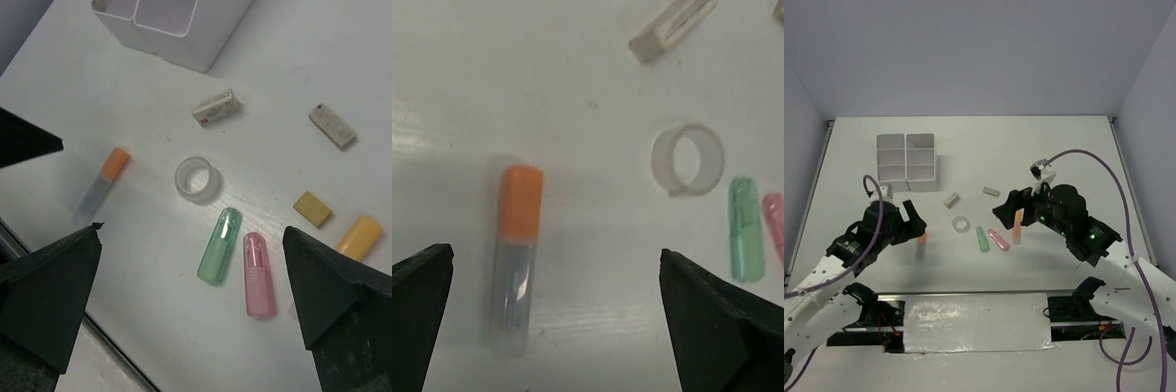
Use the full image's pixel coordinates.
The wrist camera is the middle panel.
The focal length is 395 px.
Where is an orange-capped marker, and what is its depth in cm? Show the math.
Position in the image: (517, 270)
Edge pixels: (505, 355), (523, 165)
Size in the image = √((523 − 505)² + (355 − 165)²) = 191 px
True size ≈ 12.2 cm
Distance from the camera = focal length × true size / size in the image = 395 × 12.2 / 191 = 25.2 cm
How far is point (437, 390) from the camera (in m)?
0.238
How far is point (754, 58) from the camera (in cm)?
30.7
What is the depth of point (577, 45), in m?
0.250
